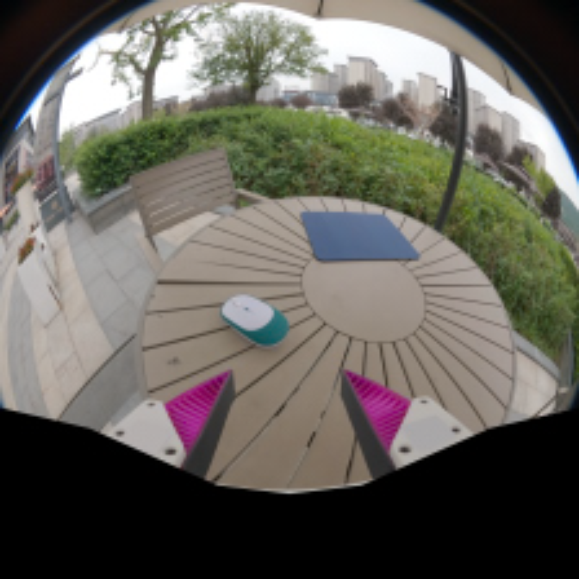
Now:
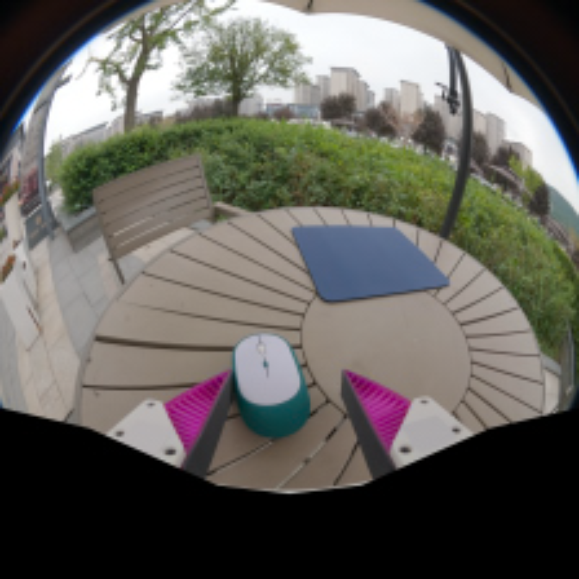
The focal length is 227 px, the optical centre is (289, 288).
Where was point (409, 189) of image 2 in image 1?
[415, 182]
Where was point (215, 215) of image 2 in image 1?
[237, 201]
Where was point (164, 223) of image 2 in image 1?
[194, 206]
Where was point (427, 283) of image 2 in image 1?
[400, 255]
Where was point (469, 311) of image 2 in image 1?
[434, 279]
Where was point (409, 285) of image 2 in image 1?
[383, 255]
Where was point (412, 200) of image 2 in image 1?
[417, 192]
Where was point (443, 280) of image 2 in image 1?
[414, 255]
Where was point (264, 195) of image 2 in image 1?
[281, 182]
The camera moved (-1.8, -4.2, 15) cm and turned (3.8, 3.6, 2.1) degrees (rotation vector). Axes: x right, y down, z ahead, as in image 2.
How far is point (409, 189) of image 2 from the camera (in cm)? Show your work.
In image 1: (415, 182)
Lens distortion: too large to triangulate
Depth ≈ 127.2 cm
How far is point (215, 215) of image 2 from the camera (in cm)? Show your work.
In image 1: (237, 201)
Lens distortion: too large to triangulate
Depth ≈ 88.6 cm
